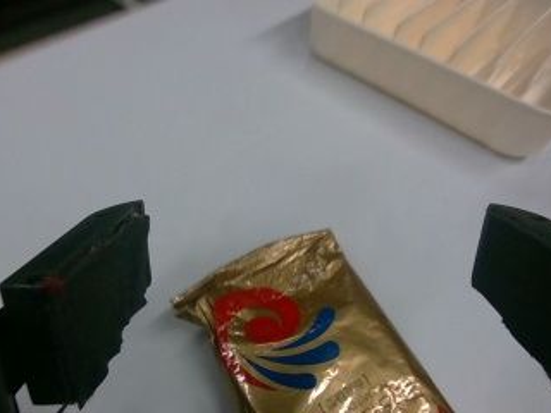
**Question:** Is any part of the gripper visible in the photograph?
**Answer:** Yes, it is.

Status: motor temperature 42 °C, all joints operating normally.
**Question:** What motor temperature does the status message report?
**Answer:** The reported motor temperature is 42 °C.

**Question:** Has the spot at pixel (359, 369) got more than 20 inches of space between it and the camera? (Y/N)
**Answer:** N

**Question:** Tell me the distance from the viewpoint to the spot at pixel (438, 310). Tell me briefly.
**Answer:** Its depth is about 8.2 inches.

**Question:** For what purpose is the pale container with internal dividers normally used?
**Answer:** Holding or organizing small items.

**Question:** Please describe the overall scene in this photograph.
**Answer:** A shiny gold packet with a red swirl and blue streaks lies on a plain, pale surface. A whitish container with ridges or dividers sits in the upper right. Two dark gripper fingers are visible at the left and right edges of the view.

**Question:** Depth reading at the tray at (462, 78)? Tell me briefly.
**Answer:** Approximately 10.2 inches.

